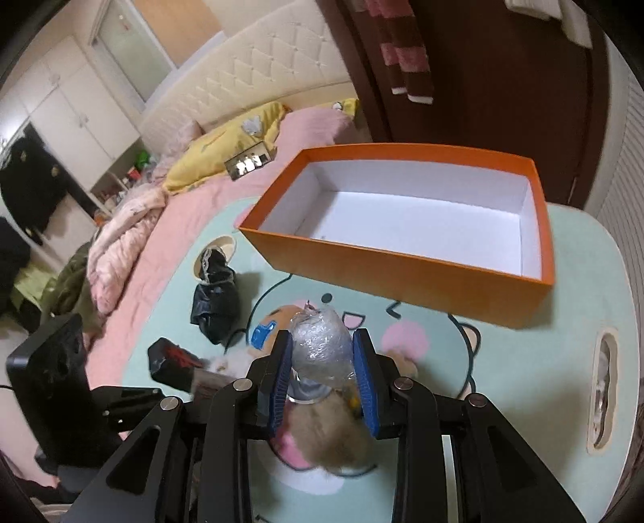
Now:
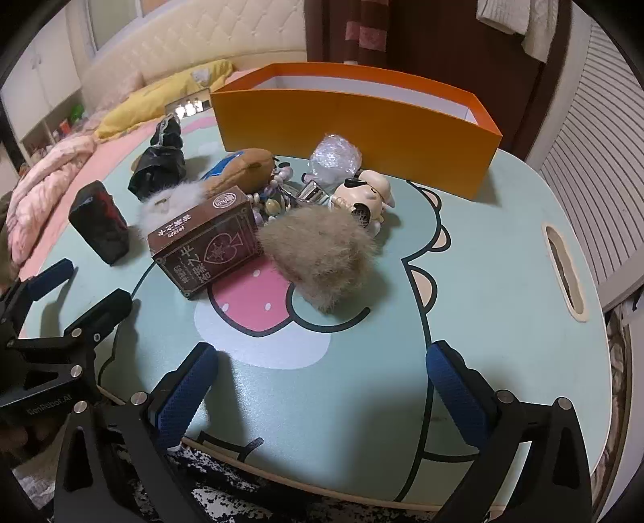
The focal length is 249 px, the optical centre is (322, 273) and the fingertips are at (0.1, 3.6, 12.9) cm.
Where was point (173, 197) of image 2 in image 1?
[228, 366]
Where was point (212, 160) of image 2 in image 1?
[263, 280]
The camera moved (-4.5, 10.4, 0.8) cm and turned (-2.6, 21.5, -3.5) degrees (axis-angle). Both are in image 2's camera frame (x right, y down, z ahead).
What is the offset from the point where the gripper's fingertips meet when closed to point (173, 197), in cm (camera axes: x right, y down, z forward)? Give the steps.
Match in image 1: (228, 366)
Lens distortion: too large to triangulate
Estimated depth: about 14.1 cm
Right of the camera: about -10.1 cm
Down from the camera: about -5.2 cm
From the fingertips = (right, down, depth) - fingertips = (-10.1, -5.2, 14.1) - (0.1, 3.6, 12.9) = (-10.2, -8.8, 1.2) cm
Between the fingers? no
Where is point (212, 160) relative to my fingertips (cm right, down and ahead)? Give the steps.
Match in image 1: (263, 280)
Lens distortion: too large to triangulate
Estimated depth: about 21.1 cm
Right of the camera: about -10.9 cm
Down from the camera: about -11.2 cm
From the fingertips = (right, down, depth) - fingertips = (-10.9, -11.2, 21.1) - (0.1, 3.6, 12.9) = (-11.0, -14.8, 8.2) cm
Between the fingers? no
